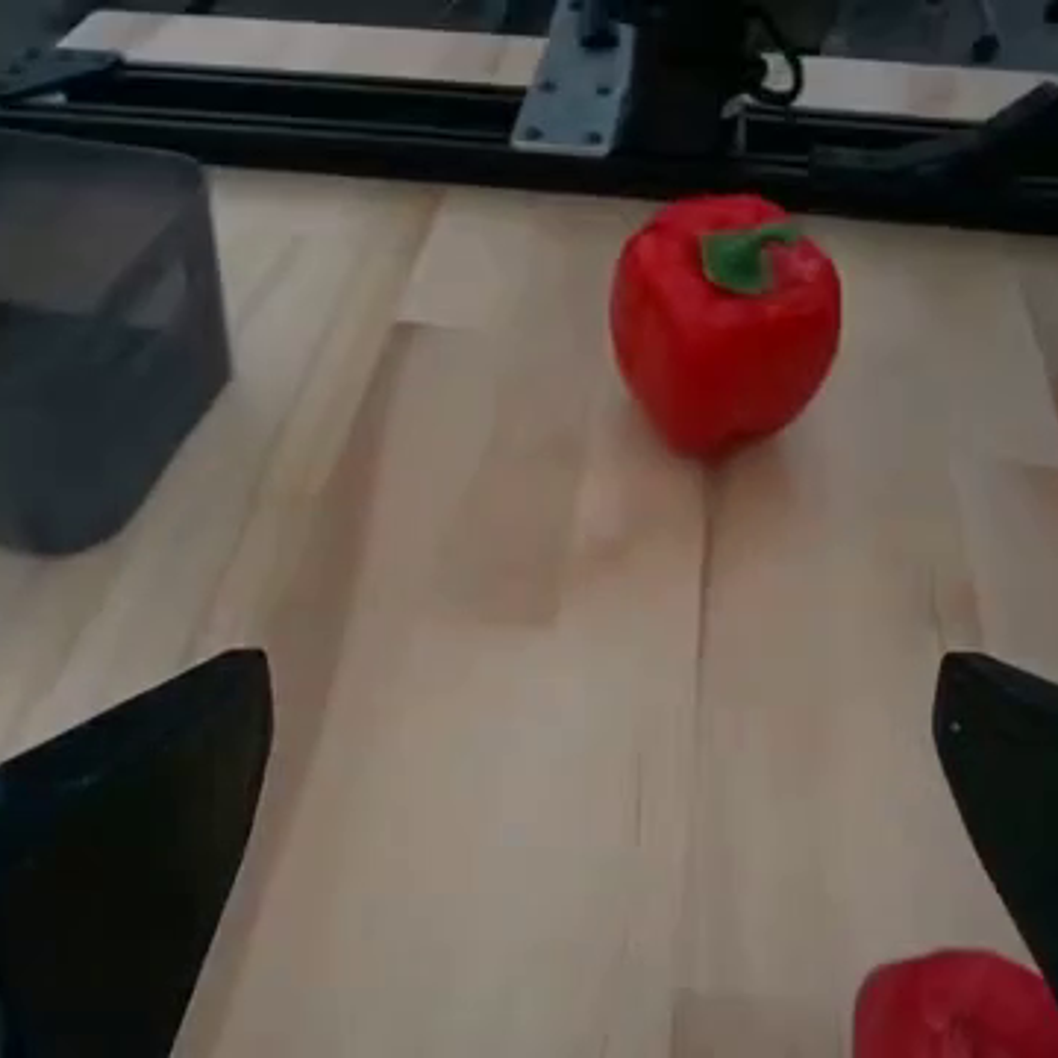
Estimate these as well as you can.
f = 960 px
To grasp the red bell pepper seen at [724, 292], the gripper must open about 8.4 cm.
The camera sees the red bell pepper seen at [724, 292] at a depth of 31.1 cm.
